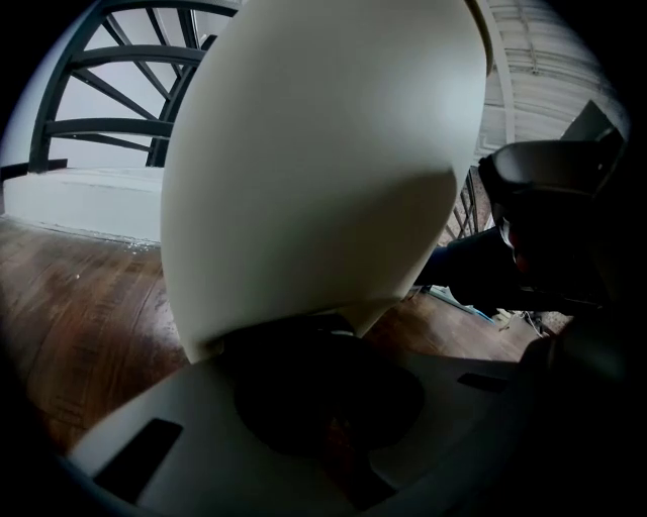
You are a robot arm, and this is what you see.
### Find the depth of the spot at column 387, row 338. I need it in cm.
22.9 cm

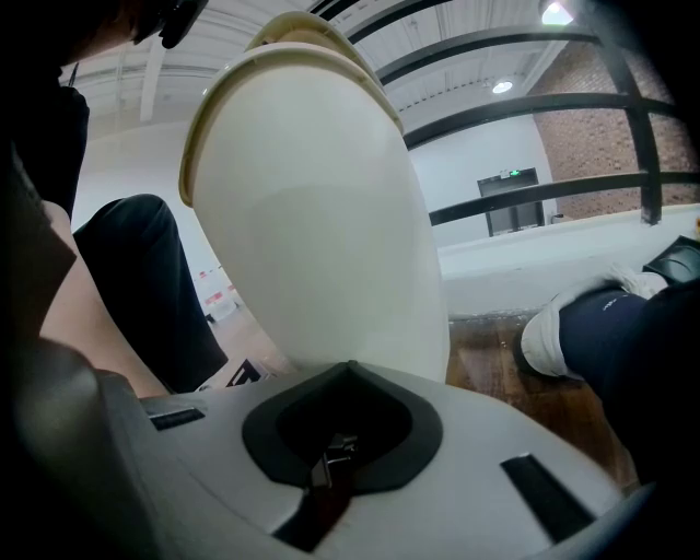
### Find the depth of the spot at column 358, row 325. I need it in cm.
10.5 cm

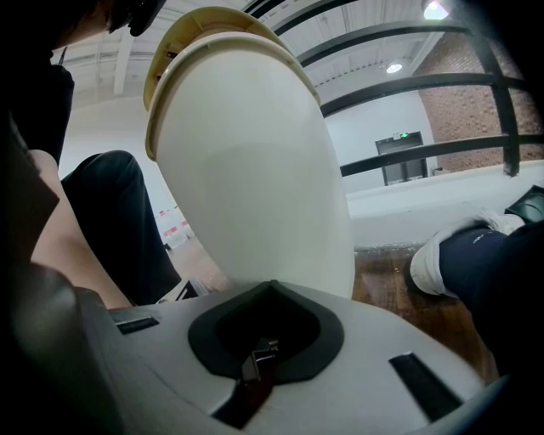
### Find the depth of the spot at column 195, row 258. I need it in cm.
92.4 cm

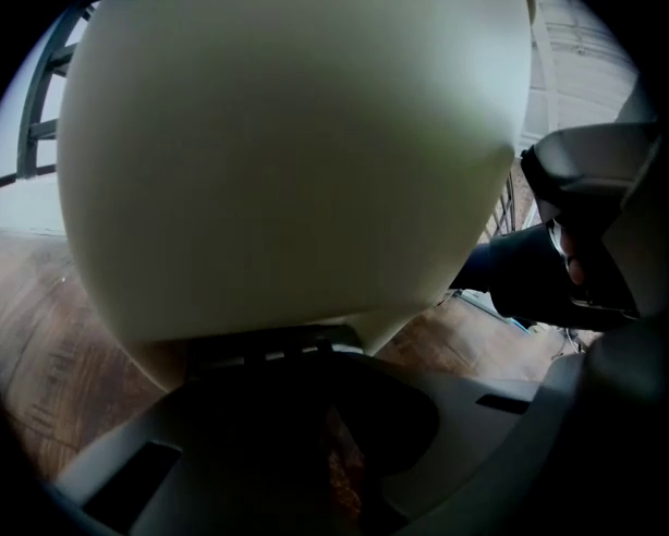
### Find the depth of the spot at column 418, row 355. I need it in cm.
20.0 cm

